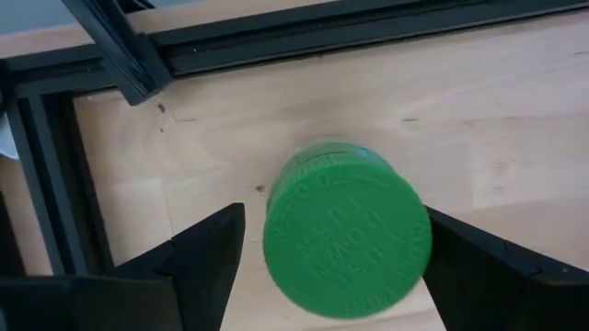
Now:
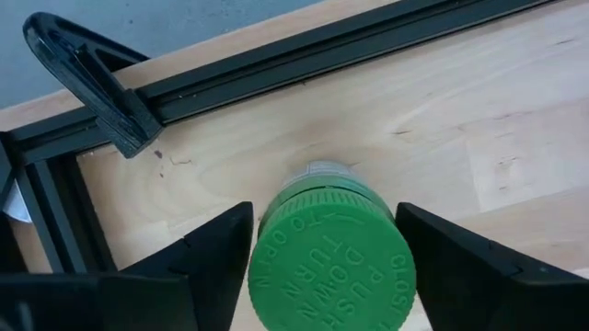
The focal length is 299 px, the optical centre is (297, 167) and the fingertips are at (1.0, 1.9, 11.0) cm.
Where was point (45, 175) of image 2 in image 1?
[39, 111]
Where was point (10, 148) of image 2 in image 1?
[4, 78]
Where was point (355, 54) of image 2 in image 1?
[377, 33]
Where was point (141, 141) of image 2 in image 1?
[148, 89]
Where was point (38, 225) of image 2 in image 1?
[25, 165]
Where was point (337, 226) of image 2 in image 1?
[362, 187]
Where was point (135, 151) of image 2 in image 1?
[141, 99]
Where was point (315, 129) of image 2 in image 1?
[325, 105]
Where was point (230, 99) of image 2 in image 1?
[245, 60]
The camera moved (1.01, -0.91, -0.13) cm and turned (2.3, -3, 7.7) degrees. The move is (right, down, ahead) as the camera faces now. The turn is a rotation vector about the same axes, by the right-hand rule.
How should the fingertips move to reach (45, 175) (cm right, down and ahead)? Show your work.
Match in image 1: (39, 111)
Lens distortion: small
Without the rotation = (39, 111) rotated by (-2.3, 3, -7.7) degrees = (62, 158)
Shift in x = 62 - 45 = 17 px
Pixels from centre = 62 - 297 = -235 px
Depth = (focal length · move right - pixels from centre · move ahead) / shift = (299 · 1.01 - (-235) · (-0.13)) / 17 = (301.99 - 30.55) / 17 = 271.44 / 17 = 16.0 cm
Right of the camera ≈ -13.7 cm
Down from the camera ≈ 0.4 cm
From the fingertips = (right, down, depth) - fingertips = (-13.7, 0.4, 16.0) - (1.0, 1.9, 11.0) = (-14.7, -1.5, 5.0) cm
Between the fingers? no
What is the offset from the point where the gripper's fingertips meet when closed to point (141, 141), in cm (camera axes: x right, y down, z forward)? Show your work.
Match in image 1: (148, 89)
Lens distortion: small
Without the rotation = (148, 89) rotated by (-2.3, 3, -7.7) degrees = (160, 122)
Shift in x = 160 - 141 = 19 px
Pixels from centre = 160 - 297 = -137 px
Depth = (focal length · move right - pixels from centre · move ahead) / shift = (299 · 1.01 - (-137) · (-0.13)) / 19 = (301.99 - 17.81) / 19 = 284.18 / 19 = 15.0 cm
Right of the camera = (x - centre x) · depth / focal length = (141 - 297) · 15.0 / 299 = -7.8 cm
Down from the camera = (y - centre y) · depth / focal length = (141 - 167) · 15.0 / 299 = -1.3 cm
From the fingertips = (right, down, depth) - fingertips = (-7.8, -1.3, 15.0) - (1.0, 1.9, 11.0) = (-8.8, -3.2, 4.0) cm
Between the fingers? no
